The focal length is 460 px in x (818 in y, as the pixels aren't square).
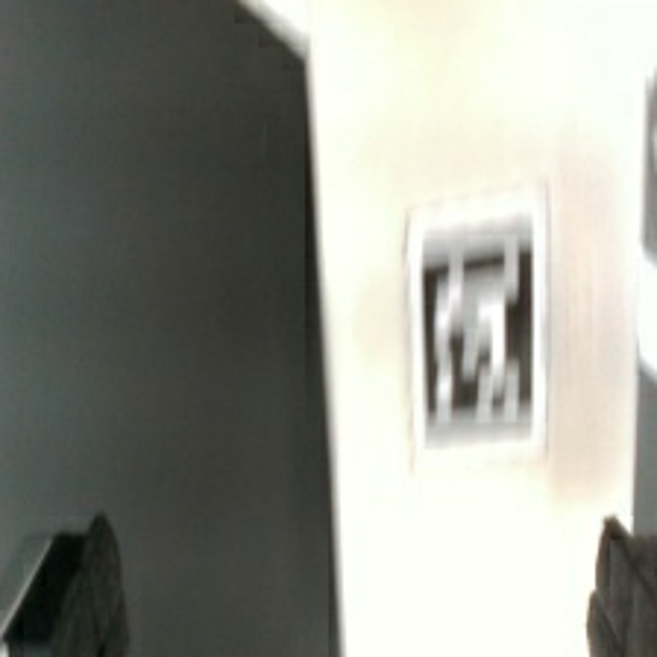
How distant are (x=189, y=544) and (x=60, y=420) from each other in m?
0.043

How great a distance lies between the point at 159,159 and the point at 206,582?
7.1 centimetres

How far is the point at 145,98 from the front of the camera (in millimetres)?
118

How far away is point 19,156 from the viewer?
124 millimetres

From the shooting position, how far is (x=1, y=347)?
13.4cm

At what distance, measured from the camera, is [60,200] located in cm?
12.5

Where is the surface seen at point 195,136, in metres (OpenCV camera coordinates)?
(-0.035, -0.027, 0.119)

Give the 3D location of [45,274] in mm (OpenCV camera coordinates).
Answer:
(-80, -8, 129)

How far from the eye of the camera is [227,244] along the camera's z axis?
0.402 ft

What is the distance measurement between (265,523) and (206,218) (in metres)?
0.052

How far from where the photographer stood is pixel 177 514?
0.452 feet

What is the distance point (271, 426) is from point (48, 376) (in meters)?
0.066

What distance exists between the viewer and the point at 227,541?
0.451 ft

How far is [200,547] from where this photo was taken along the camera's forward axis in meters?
0.139

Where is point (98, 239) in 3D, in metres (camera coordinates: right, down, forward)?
(-0.064, -0.013, 0.126)

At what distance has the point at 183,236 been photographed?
0.123 meters

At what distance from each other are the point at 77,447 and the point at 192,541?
0.037 metres
